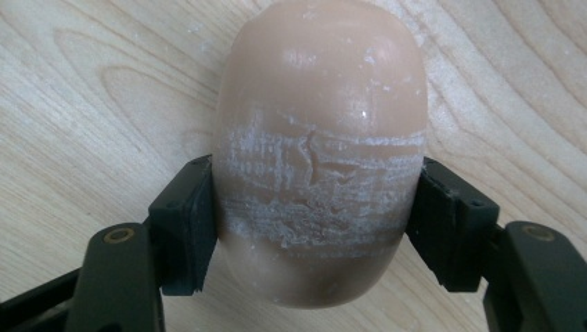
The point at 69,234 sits 4.3 inches from the camera.
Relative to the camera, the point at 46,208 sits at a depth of 4.2 inches.
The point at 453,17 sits 3.5 inches from the camera.
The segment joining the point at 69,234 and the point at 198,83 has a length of 3.0 inches.
